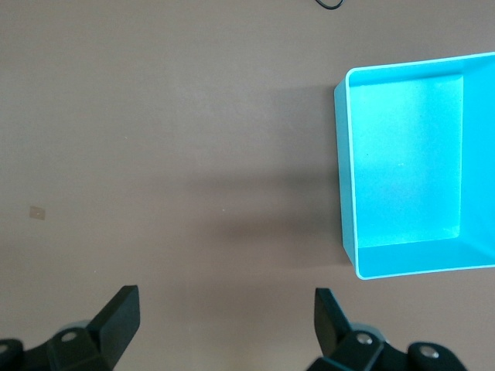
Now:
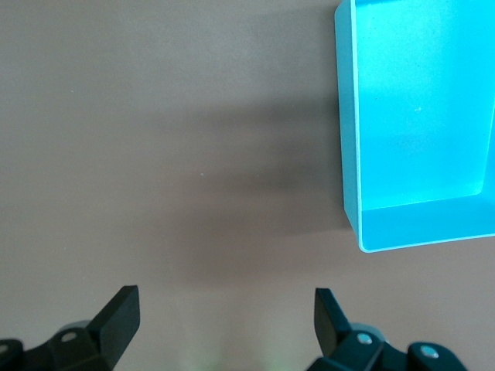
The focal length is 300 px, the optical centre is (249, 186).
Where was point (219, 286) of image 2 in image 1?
[229, 315]
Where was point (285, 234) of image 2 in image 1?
[292, 267]
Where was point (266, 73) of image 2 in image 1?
[281, 131]
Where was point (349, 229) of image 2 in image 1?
[348, 262]
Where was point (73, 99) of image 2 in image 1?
[126, 143]
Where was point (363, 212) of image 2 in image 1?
[359, 248]
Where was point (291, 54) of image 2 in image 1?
[301, 118]
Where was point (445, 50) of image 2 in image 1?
[419, 121]
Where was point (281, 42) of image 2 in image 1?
[293, 109]
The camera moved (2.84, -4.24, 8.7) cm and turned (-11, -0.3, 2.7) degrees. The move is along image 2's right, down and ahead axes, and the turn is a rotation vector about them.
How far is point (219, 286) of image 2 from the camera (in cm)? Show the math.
Match in image 1: (229, 315)
Lens distortion: small
With the camera's turn undone = (229, 315) rotated by (11, 0.3, -2.7) degrees = (236, 252)
Parallax in y = 252 - 286 = -34 px
Pixels from centre = 252 - 186 = 66 px
Depth = (focal length * move down - pixels from centre * move ahead) / parallax = (300 * (-4.24) - 66 * 8.7) / (-34) = (-1272 - 574.2) / (-34) = -1846.2 / (-34) = 54.3 cm
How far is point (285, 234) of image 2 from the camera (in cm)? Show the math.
Match in image 1: (292, 267)
Lens distortion: small
With the camera's turn undone = (292, 267) rotated by (11, 0.3, -2.7) degrees = (295, 206)
Parallax in y = 206 - 234 = -28 px
Pixels from centre = 206 - 186 = 20 px
Depth = (focal length * move down - pixels from centre * move ahead) / parallax = (300 * (-4.24) - 20 * 8.7) / (-28) = (-1272 - 174) / (-28) = -1446 / (-28) = 51.6 cm
